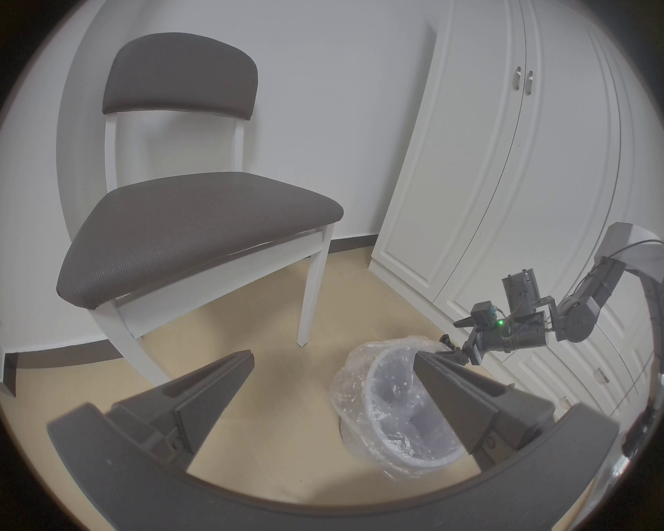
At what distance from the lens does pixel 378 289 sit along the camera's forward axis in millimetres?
875

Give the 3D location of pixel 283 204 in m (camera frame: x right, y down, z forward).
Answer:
(-0.069, -0.088, 0.241)

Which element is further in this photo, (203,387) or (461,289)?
(461,289)

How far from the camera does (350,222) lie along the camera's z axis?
1.031m

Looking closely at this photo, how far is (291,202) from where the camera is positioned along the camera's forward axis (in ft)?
0.843

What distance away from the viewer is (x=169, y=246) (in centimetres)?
11.3

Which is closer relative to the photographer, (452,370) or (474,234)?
(452,370)

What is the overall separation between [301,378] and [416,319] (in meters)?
0.558

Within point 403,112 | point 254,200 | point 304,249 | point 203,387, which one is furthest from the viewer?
point 403,112

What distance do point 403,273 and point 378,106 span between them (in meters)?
0.827

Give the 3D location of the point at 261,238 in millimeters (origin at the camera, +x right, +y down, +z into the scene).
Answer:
(-75, -31, 184)

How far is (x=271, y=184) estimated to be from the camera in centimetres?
34.0

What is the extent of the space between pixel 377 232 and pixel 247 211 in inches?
45.31

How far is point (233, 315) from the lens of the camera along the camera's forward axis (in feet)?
1.845

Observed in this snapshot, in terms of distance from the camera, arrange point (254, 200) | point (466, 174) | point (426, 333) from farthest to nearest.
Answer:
point (426, 333) → point (466, 174) → point (254, 200)

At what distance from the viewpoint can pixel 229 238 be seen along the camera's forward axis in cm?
15.2

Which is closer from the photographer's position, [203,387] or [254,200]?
[203,387]

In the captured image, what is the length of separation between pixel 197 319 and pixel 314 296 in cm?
43.3

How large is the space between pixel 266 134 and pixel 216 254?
591 millimetres

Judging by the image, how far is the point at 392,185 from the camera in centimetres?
106.1

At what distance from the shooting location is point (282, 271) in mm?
829

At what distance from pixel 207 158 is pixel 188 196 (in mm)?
391

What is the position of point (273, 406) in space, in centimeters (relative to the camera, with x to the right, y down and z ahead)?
(-14.7, 35.0, 36.5)
